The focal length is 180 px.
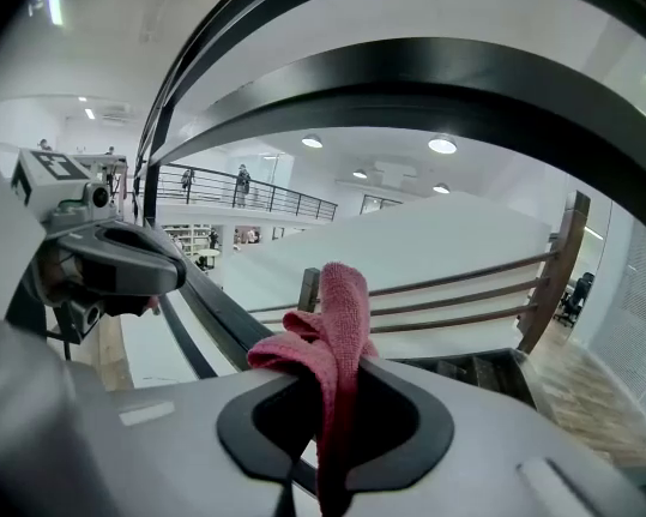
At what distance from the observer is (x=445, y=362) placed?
0.97 meters

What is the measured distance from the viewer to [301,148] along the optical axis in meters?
5.14

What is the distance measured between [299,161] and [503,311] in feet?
19.75

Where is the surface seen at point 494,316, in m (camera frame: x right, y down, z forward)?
(1.143, 0.374, 0.864)

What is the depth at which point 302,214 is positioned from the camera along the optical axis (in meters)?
6.46

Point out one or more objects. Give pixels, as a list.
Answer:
- handrail (465,83)
- cloth (330,352)

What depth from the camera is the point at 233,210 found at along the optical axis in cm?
415.7

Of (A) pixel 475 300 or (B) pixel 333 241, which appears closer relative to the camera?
(A) pixel 475 300

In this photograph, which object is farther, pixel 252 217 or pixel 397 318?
pixel 252 217

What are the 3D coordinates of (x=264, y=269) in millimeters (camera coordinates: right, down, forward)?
(-743, 131, 2248)

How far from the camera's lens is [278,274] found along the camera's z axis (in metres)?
2.09

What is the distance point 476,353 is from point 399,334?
590 mm

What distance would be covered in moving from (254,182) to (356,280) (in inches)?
206.26

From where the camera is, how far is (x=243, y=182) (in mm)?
4495

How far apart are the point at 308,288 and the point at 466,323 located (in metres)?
1.35

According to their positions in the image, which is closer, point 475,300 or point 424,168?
point 475,300

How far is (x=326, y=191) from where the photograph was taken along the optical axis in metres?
6.93

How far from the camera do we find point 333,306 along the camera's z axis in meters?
0.10
